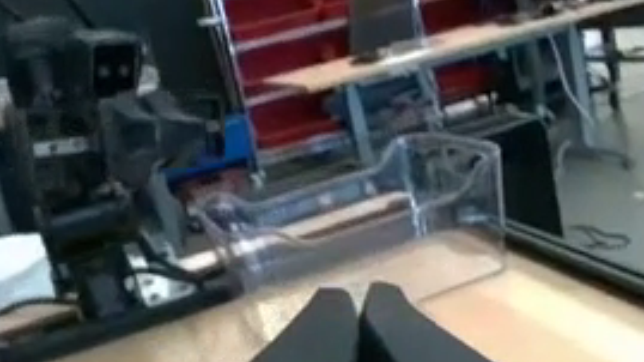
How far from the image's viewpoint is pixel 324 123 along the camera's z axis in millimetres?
3964

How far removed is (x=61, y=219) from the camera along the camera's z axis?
2.245ft

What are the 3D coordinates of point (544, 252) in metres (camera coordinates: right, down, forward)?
(0.190, 0.061, 0.676)

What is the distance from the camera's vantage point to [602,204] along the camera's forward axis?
314.4cm

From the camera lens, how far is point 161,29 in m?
4.11

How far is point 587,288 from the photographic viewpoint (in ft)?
2.00

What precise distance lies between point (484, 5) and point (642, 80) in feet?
3.31

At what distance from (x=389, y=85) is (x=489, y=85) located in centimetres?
73.4

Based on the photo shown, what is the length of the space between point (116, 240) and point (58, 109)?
179 mm

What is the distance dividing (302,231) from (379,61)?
2759mm

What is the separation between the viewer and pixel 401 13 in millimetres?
3810

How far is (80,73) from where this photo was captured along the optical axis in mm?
595

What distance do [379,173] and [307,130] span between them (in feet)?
10.30

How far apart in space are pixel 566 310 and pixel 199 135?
30.0cm

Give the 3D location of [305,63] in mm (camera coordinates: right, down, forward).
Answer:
(-96, -627, 4152)

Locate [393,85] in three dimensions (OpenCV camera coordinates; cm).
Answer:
(33.5, -45.6, 372.0)

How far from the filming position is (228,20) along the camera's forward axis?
159.49 inches

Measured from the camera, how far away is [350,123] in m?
3.62
